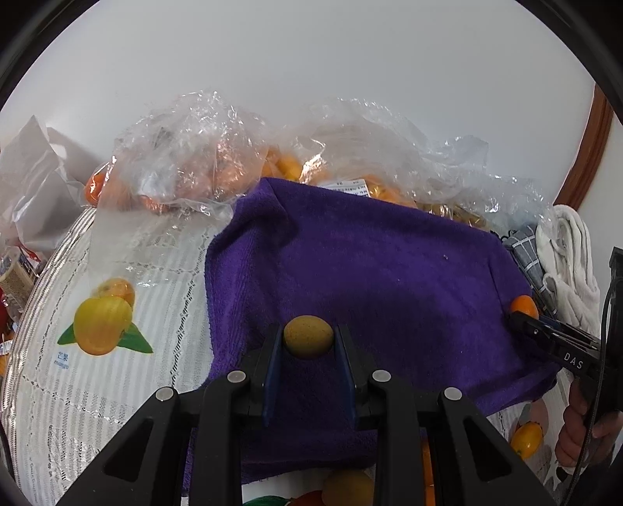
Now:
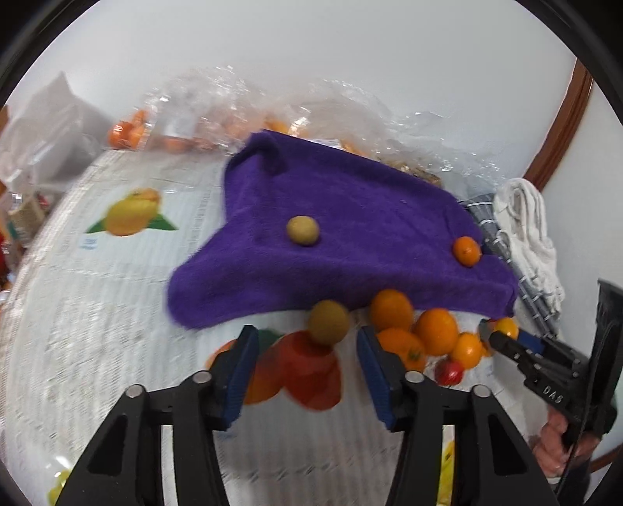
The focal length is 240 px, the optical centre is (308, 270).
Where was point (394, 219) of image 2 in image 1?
[437, 293]
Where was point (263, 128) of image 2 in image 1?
[264, 176]
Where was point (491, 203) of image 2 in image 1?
[534, 237]
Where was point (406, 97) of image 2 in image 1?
[439, 116]
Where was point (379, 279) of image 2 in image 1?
hidden
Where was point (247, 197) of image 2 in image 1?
[232, 329]
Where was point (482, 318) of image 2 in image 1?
[525, 405]
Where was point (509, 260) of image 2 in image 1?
[555, 310]
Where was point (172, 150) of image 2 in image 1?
[151, 211]
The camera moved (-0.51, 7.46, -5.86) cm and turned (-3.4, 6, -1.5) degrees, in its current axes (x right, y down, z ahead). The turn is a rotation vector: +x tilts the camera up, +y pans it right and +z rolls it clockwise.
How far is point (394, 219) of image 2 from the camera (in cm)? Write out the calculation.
Same point in image 1: (437, 293)
Lens distortion: too large to triangulate
Depth ≈ 27.5 cm
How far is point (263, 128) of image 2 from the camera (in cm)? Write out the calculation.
Same point in image 1: (264, 176)
Lens distortion: too large to triangulate
Depth ≈ 25.8 cm
